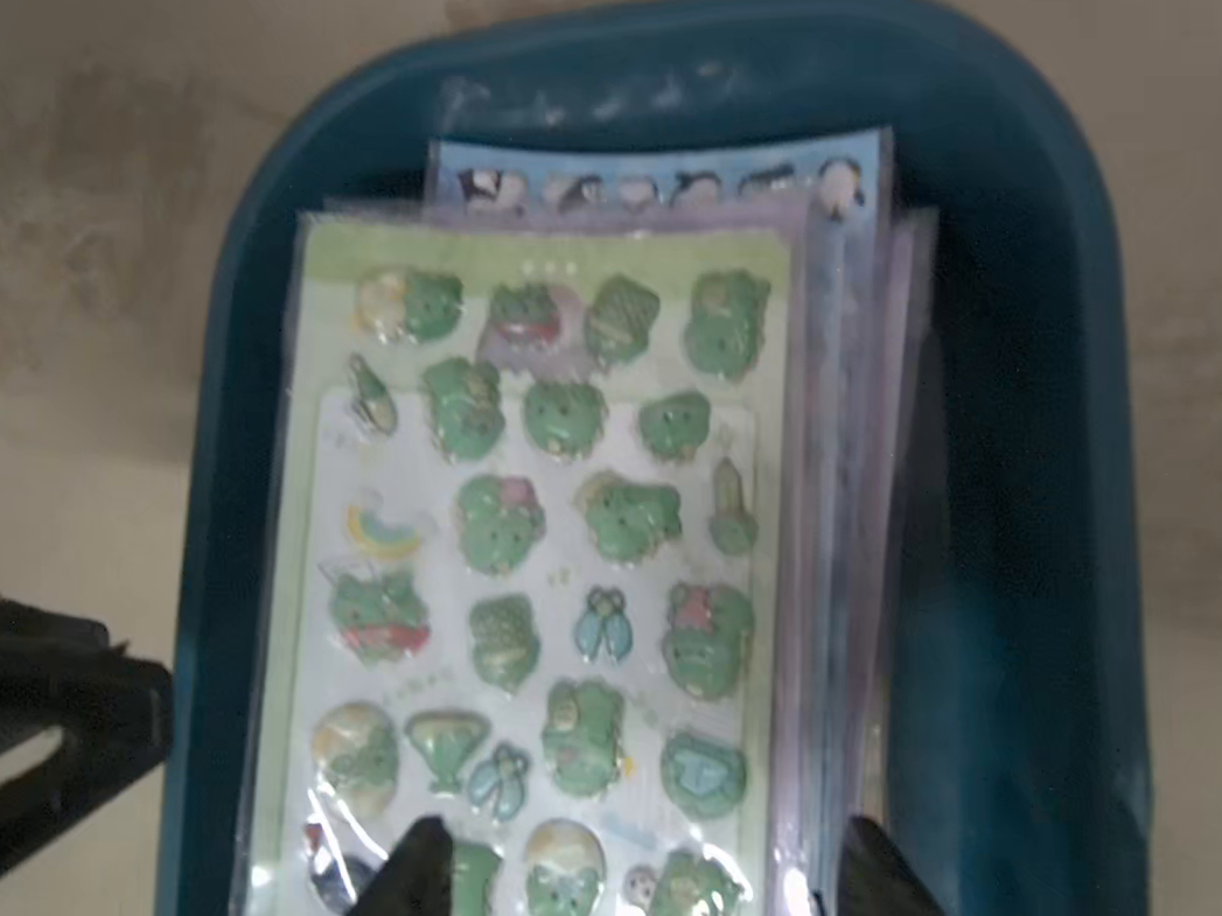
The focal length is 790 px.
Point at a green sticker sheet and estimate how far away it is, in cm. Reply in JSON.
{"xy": [522, 578], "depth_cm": 15.6}
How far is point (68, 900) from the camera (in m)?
0.24
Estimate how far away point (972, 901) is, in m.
0.17
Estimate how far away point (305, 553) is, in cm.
16.2
